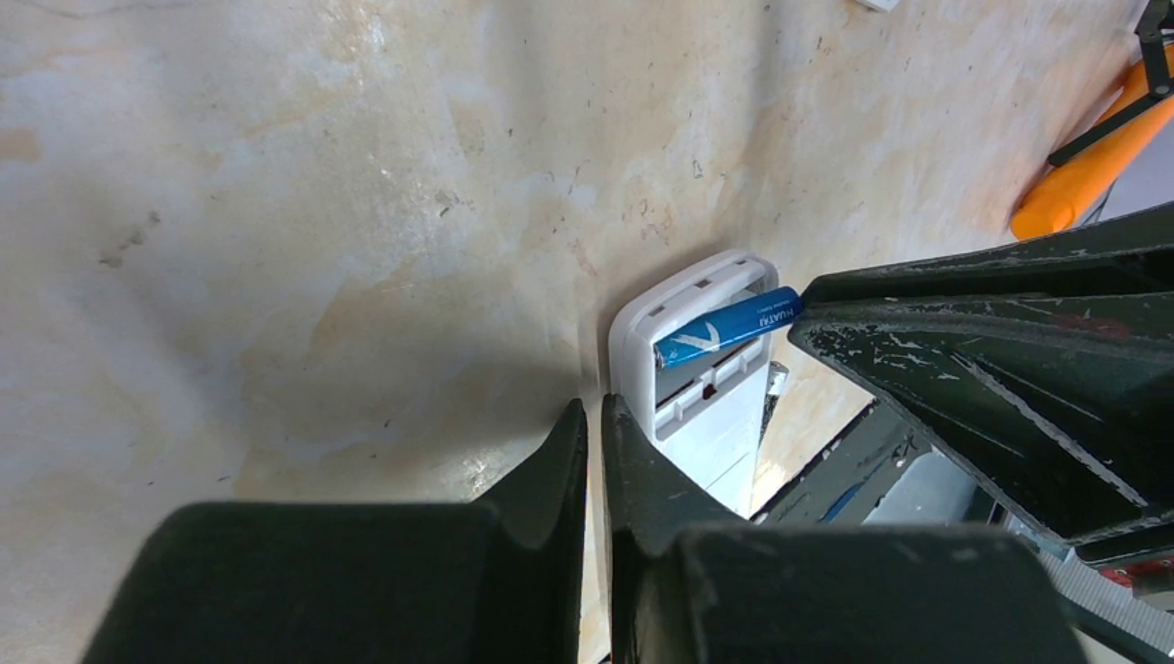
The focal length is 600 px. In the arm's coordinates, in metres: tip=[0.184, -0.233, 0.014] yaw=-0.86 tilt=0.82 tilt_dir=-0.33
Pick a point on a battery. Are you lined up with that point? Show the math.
Battery: at (726, 328)
Where the gripper would land, going straight down: (584, 401)
Offset right in the picture ≈ 0.031 m
Offset up in the picture ≈ 0.018 m
Picture right, in the arm's axes = (cos(yaw), sin(yaw)) = (cos(-0.86), sin(-0.86)) = (0.652, -0.758)
Picture up, in the arm's axes = (-sin(yaw), cos(yaw)) = (0.758, 0.652)
Move = offset right · picture right + offset up · picture up = 0.031 · (0.652, -0.758) + 0.018 · (0.758, 0.652) = (0.034, -0.012) m
New position = tip + move = (0.184, -0.233) + (0.034, -0.012) = (0.218, -0.245) m
Distance to move = √(0.034² + (-0.012)²) = 0.036 m
Lined up (within 0.02 m)? 0.036 ≥ 0.02, so no
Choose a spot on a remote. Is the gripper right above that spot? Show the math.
Remote: at (692, 403)
Where the gripper would land, going straight down: (584, 401)
Offset right in the picture ≈ 0.027 m
Offset up in the picture ≈ -0.006 m
Picture right, in the arm's axes = (cos(yaw), sin(yaw)) = (cos(-0.86), sin(-0.86)) = (0.652, -0.758)
Picture up, in the arm's axes = (-sin(yaw), cos(yaw)) = (0.758, 0.652)
Move = offset right · picture right + offset up · picture up = 0.027 · (0.652, -0.758) + (-0.006) · (0.758, 0.652) = (0.013, -0.024) m
New position = tip + move = (0.184, -0.233) + (0.013, -0.024) = (0.197, -0.257) m
Distance to move = √(0.013² + (-0.024)²) = 0.027 m
Lined up (within 0.02 m)? 0.027 ≥ 0.02, so no
